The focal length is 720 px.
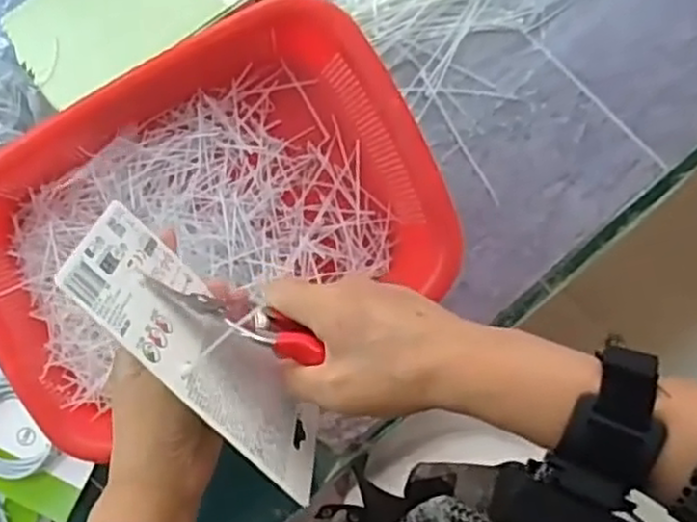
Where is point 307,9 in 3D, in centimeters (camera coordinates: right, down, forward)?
(-3.1, -17.2, 49.9)

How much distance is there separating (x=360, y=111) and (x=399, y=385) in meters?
0.272

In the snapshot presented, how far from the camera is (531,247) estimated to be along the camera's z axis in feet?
1.997

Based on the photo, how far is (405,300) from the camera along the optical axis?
1.309ft

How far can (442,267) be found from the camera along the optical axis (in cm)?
52.3

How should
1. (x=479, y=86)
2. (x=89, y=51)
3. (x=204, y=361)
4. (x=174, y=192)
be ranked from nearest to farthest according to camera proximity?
(x=204, y=361)
(x=89, y=51)
(x=174, y=192)
(x=479, y=86)

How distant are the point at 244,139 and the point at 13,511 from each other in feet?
1.200

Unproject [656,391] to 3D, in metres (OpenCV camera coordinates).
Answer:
(0.129, 0.057, 0.352)

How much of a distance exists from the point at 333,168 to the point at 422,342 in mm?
232

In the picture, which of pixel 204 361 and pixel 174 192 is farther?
pixel 174 192

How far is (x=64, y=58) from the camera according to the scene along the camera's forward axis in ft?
1.574

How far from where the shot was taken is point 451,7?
23.33 inches

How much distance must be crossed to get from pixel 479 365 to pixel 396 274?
0.689 ft

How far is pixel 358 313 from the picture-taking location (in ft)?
1.269

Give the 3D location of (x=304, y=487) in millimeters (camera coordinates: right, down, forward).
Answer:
(-25, 123, 392)

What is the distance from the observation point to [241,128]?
55.7 cm

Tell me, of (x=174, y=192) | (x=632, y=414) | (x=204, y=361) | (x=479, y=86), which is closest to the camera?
(x=632, y=414)

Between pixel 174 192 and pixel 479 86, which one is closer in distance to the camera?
pixel 174 192

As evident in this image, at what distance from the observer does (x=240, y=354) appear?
40.6 centimetres

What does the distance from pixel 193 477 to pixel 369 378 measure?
0.110m

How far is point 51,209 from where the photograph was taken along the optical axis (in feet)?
1.788

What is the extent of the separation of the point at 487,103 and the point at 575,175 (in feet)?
0.285

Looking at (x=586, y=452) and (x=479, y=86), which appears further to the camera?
(x=479, y=86)
